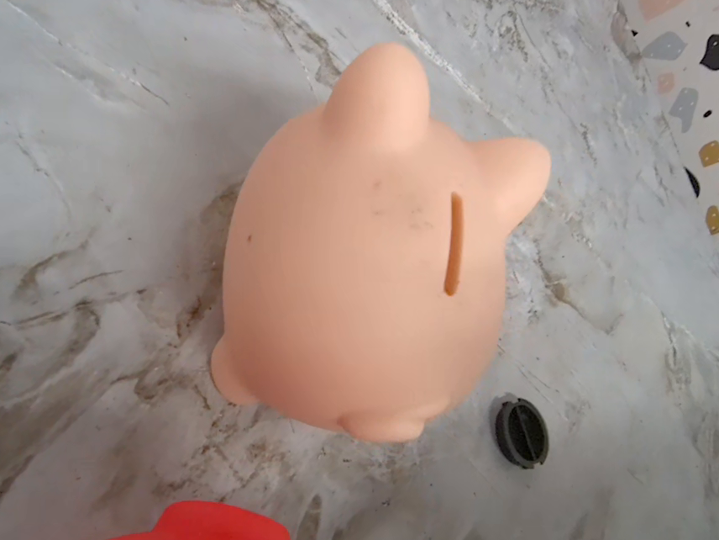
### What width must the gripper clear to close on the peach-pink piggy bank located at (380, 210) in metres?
Roughly 0.091 m.

